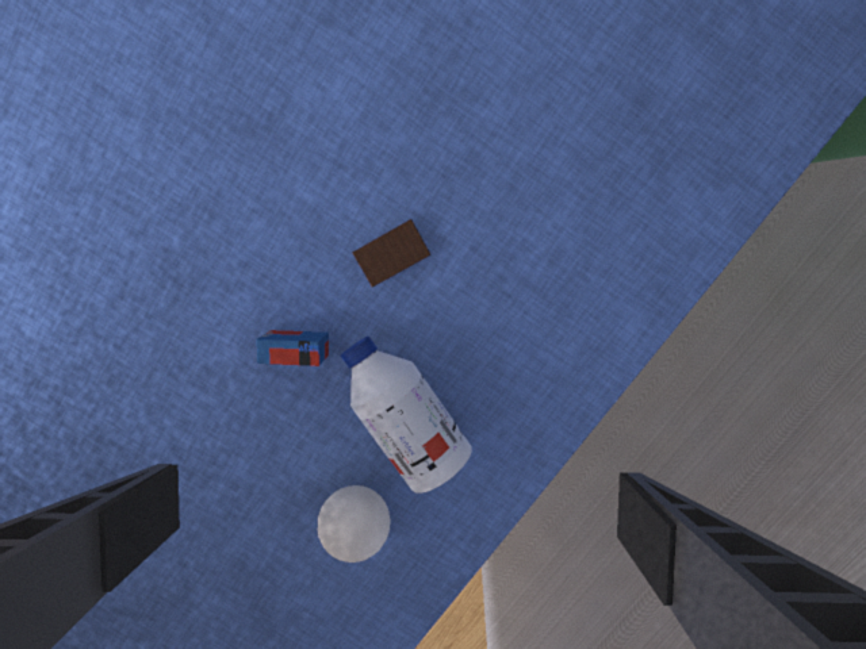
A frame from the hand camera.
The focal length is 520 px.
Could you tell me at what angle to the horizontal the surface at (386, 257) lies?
0 degrees.
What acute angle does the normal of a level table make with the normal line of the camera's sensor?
12 degrees.
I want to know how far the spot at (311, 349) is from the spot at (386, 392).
7.8cm.
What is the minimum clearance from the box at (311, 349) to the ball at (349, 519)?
12.1cm.
